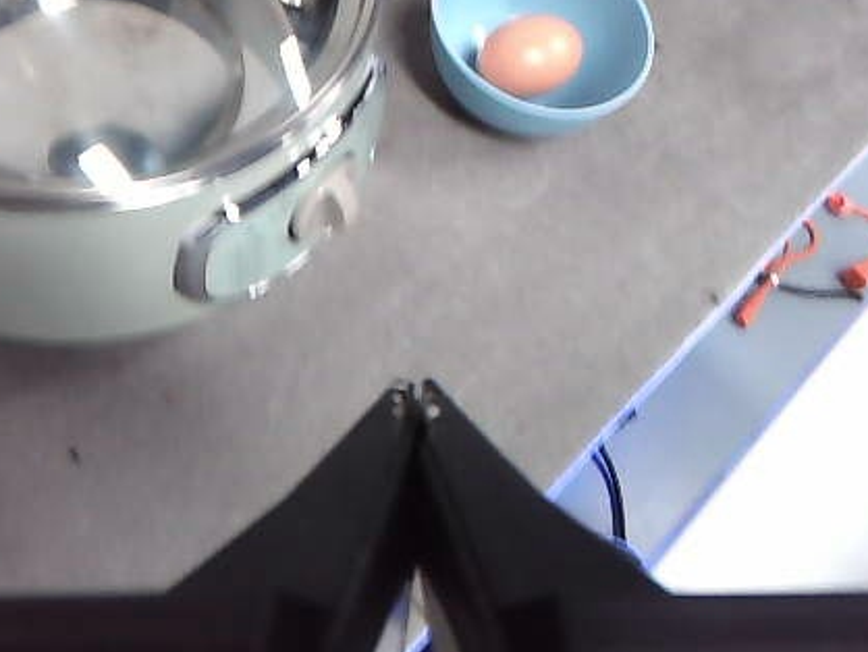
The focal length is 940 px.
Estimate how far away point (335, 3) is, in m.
0.38
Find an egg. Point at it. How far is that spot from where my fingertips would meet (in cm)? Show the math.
Where the fingertips would meet: at (413, 411), depth: about 13.3 cm
Egg: at (530, 55), depth: about 48.7 cm
Ahead = object depth - fingertip depth = 48.7 - 13.3 = 35.4 cm
Right of the fingertips: about 6.0 cm
Down from the fingertips: about -11.3 cm
Distance = sqrt(ahead^2 + right^2 + down^2) = sqrt(35.4^2 + 6.0^2 + (-11.3)^2) = 37.6 cm
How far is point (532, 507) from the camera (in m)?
0.09
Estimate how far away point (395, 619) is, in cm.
11.1
